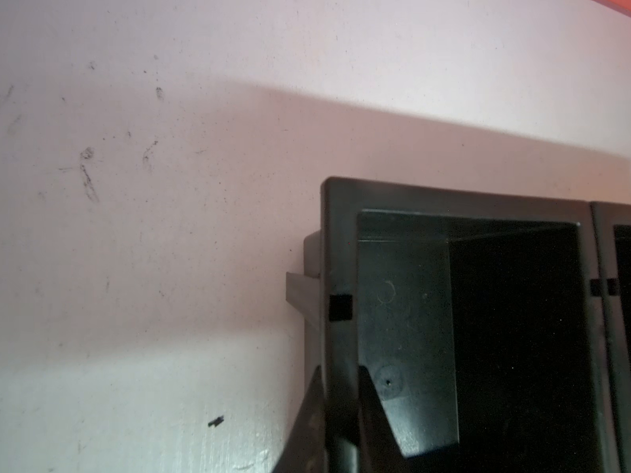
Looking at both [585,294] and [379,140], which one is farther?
[379,140]

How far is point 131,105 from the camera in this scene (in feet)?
0.45

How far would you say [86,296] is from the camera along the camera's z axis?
0.412 ft

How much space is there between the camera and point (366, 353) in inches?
6.04

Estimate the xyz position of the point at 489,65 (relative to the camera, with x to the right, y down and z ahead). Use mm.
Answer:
(139, -128, 199)

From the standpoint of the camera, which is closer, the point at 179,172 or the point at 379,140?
the point at 179,172

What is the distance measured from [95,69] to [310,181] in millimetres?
113

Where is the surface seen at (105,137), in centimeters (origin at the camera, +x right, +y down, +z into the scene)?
(-9.8, -4.4, 13.2)

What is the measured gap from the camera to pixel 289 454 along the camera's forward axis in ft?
0.20

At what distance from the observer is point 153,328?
0.13 meters

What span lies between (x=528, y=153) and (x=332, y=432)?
0.24 meters

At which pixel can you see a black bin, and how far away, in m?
[450,195], 0.095 m

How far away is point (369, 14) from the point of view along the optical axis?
17.5 centimetres

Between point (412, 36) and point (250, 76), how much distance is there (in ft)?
0.40

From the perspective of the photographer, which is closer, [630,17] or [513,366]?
[513,366]

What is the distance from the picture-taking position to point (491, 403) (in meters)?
0.15

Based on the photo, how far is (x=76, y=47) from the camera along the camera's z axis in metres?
0.13

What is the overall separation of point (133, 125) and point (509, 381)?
231 millimetres
